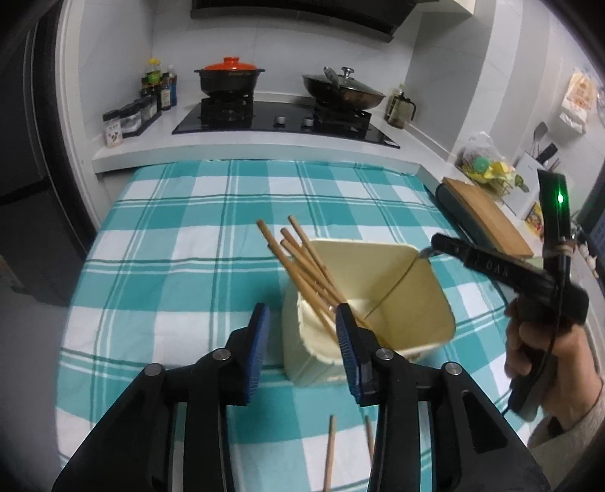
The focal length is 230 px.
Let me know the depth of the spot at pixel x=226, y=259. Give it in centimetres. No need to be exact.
Depth: 36 cm.
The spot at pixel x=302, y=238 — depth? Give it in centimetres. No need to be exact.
It's 23 cm away.
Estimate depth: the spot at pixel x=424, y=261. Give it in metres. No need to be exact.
0.25 m or so.
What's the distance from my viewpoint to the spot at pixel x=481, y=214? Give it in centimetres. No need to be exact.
47 cm from the camera.
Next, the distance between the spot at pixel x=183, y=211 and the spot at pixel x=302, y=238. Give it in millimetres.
Straight line: 305 mm.
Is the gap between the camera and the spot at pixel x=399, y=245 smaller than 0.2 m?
no
